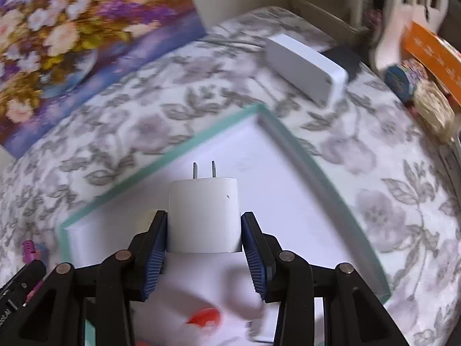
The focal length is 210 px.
### As the camera sees it, how much left or right, up or down, and forward or back does the white wall plug charger at pixel x=205, y=222 need to travel to get to the white power bank at pixel x=313, y=73? (in inches)
right by 4.8 inches, up by 5.1 inches, forward by 3.3 inches

### Can you tell me if the white wall plug charger is narrow enough for a gripper that opens to 2 inches?
yes

